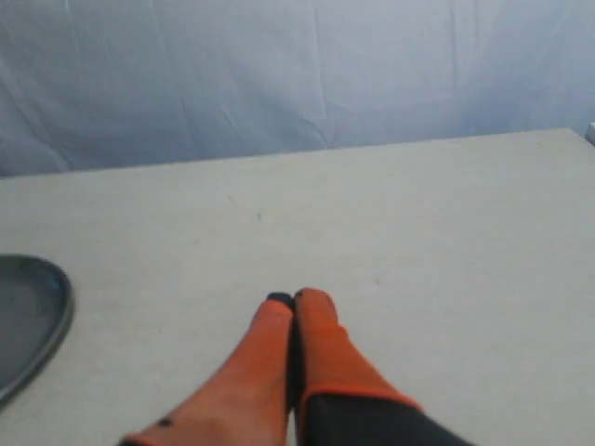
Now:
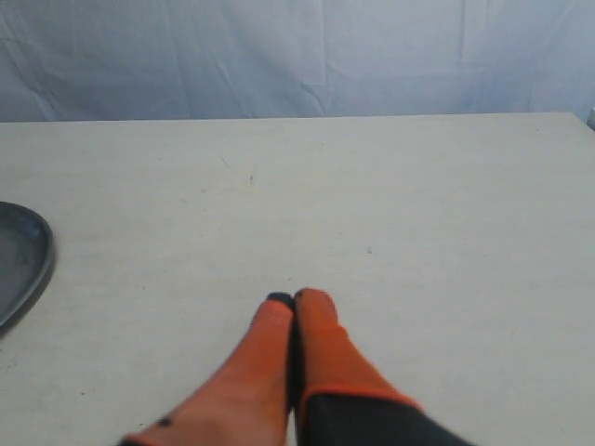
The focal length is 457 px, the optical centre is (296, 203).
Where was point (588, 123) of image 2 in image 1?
[587, 137]
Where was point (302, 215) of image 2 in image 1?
[310, 247]
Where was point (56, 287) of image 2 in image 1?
[75, 335]
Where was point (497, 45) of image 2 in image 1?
[489, 69]
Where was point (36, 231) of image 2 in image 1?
[56, 284]
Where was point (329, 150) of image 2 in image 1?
[333, 182]
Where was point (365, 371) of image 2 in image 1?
on the gripper
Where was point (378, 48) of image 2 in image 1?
[374, 80]
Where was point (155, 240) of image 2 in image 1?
[169, 282]
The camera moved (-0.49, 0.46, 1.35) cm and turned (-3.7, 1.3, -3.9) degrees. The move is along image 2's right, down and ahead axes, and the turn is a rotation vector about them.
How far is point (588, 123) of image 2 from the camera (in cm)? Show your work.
In image 1: (587, 137)
Lens distortion: small
Corrected for the turn = (587, 137) rotated by (3.7, -1.3, 3.9) degrees = (580, 127)
Shift in x = 580 - 588 = -8 px, too small to triangulate
Depth ≈ 67.8 cm
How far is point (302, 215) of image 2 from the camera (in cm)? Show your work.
In image 1: (310, 247)
Lens distortion: small
Corrected for the turn = (310, 247) rotated by (3.7, -1.3, 3.9) degrees = (298, 218)
Shift in x = 298 - 302 = -4 px, too small to triangulate
Depth ≈ 47.6 cm
